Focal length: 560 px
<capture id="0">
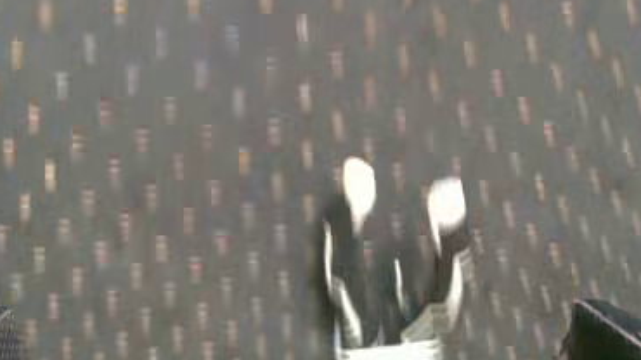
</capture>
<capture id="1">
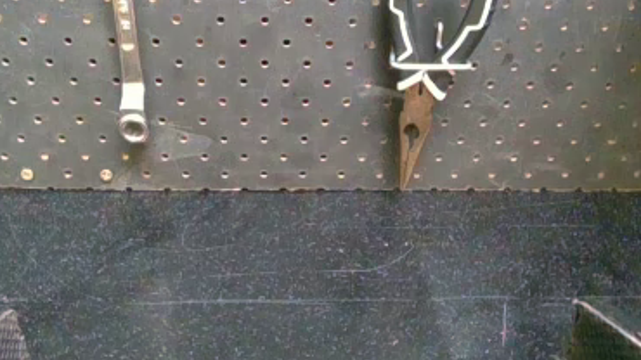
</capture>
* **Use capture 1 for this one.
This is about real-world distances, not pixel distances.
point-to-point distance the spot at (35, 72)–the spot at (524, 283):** 31.0 centimeters
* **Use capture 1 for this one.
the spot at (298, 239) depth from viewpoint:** 34.3 centimeters
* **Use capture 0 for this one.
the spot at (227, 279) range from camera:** 24.3 centimeters
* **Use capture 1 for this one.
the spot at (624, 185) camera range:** 40.7 centimeters
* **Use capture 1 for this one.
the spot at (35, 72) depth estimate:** 32.2 centimeters
